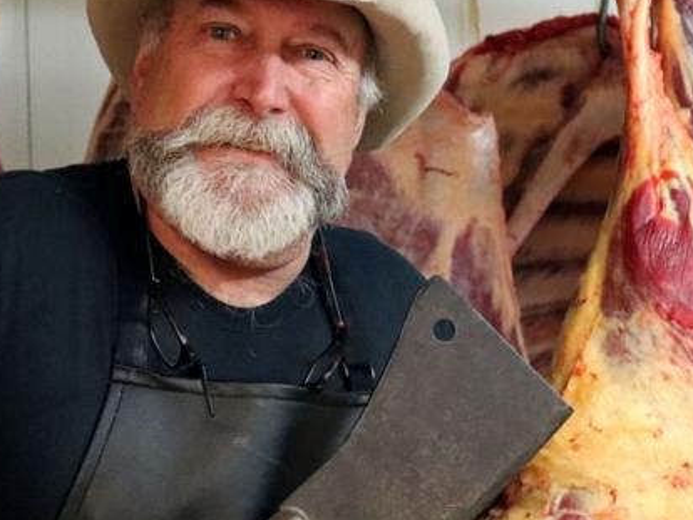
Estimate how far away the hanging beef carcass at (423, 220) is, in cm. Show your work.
Edge pixels: (442, 92), (522, 352)
Actual size: about 39.4 cm
Size in the image = sqrt((522 - 442)^2 + (352 - 92)^2) = 272 px
Focal length: about 2150 px
Distance = focal length * actual size / size in the image = 2150 * 39.4 / 272 = 311.4 cm
